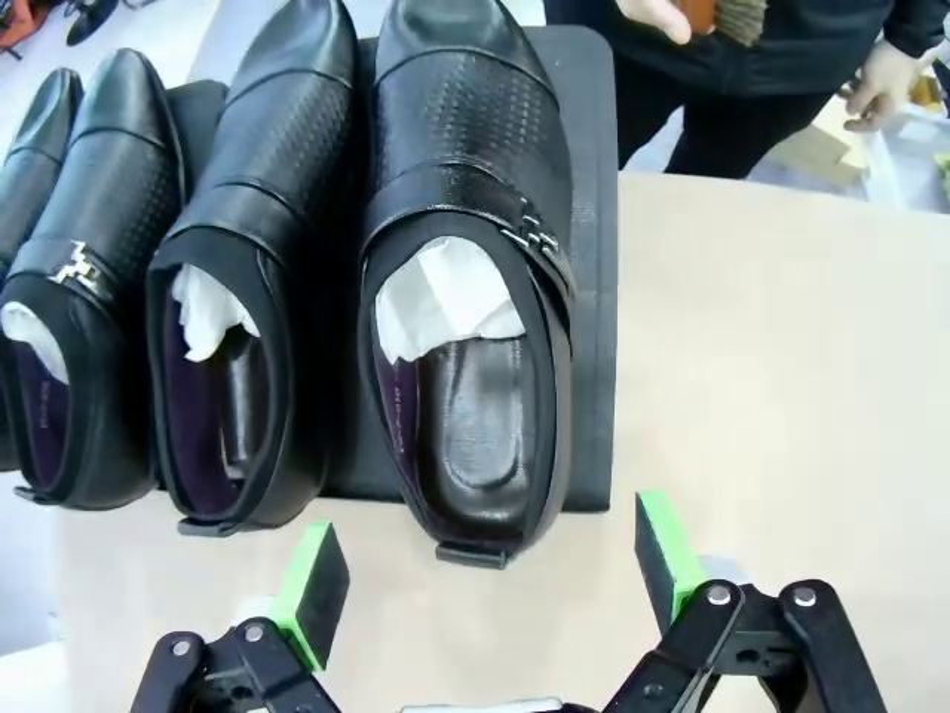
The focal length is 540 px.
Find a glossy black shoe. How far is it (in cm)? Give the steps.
Position in the image: (472, 162)
Edge pixels: (364, 280), (571, 285)
Span in pixels = sqrt((571 - 364)**2 + (285 - 280)**2) = 207 px
Physical span ~ 7.3 cm
Distance = focal length * physical span / span in pixels = 540 * 7.3 / 207 = 19.0 cm
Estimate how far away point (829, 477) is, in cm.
30.2
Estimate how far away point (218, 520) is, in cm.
19.4
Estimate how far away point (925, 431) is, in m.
0.29
